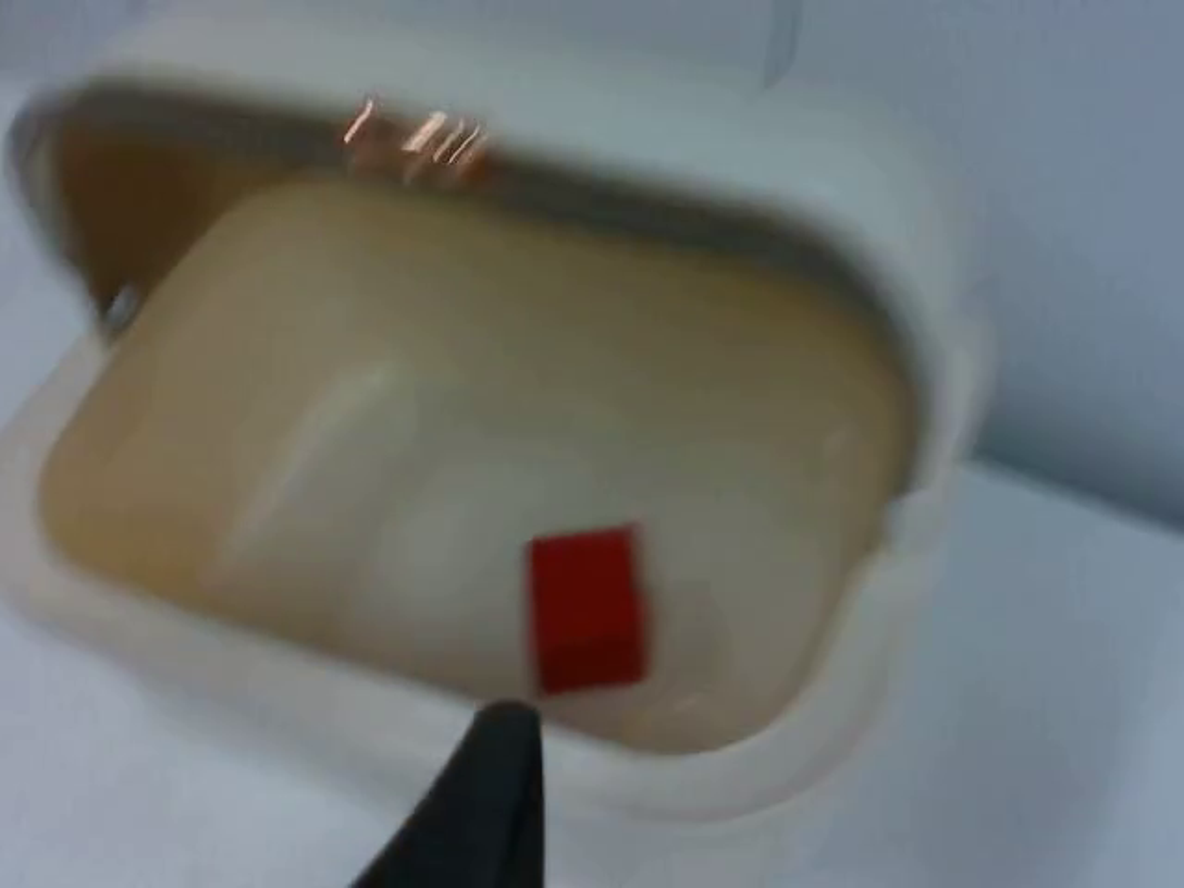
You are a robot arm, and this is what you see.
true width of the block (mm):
50
